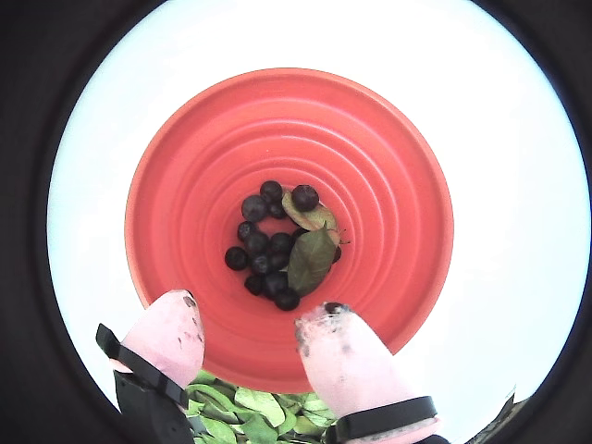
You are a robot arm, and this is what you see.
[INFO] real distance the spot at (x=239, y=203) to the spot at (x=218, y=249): 29 millimeters
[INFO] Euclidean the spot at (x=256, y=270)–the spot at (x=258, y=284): 8 millimeters
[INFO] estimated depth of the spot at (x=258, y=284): 175 millimeters
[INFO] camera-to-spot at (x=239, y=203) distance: 184 millimeters
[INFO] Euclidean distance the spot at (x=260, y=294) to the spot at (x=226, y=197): 58 millimeters
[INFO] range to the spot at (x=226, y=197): 183 millimeters
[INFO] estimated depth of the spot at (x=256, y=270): 173 millimeters
